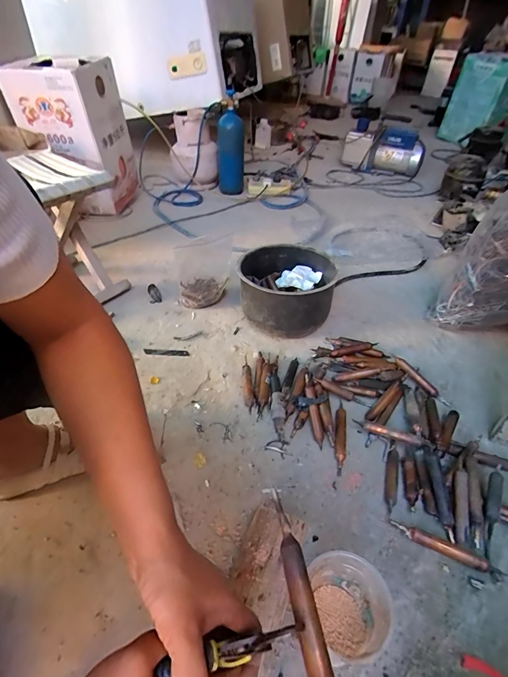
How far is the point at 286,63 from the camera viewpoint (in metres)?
2.080

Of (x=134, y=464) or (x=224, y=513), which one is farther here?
(x=224, y=513)

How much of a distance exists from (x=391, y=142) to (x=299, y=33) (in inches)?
41.33

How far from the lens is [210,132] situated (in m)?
1.379

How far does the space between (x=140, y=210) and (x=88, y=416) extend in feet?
3.841

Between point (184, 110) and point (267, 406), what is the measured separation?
130.9 centimetres

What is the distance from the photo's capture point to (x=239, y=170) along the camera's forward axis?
142.5 centimetres

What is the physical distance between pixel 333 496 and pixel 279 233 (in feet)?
3.065

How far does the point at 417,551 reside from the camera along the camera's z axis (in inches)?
19.50

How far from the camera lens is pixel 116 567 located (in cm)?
45.4

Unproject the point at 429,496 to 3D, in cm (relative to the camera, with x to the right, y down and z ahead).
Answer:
(27.4, 24.7, 54.0)

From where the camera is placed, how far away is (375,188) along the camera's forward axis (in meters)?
1.565

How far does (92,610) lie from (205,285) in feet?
2.166

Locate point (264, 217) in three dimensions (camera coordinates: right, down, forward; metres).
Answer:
(0.040, -0.469, 1.335)

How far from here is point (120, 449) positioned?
0.295 metres

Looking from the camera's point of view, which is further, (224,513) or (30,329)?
(224,513)

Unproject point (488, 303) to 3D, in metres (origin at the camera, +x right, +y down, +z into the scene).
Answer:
(0.499, -0.074, 0.734)

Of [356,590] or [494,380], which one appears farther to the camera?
[494,380]

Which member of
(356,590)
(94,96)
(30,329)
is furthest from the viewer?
(94,96)

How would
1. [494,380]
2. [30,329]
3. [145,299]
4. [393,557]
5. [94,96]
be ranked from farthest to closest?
[94,96] → [145,299] → [494,380] → [393,557] → [30,329]

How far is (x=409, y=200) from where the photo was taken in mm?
1525

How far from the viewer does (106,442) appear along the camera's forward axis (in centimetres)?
29.3

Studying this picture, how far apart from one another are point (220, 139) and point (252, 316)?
957 millimetres
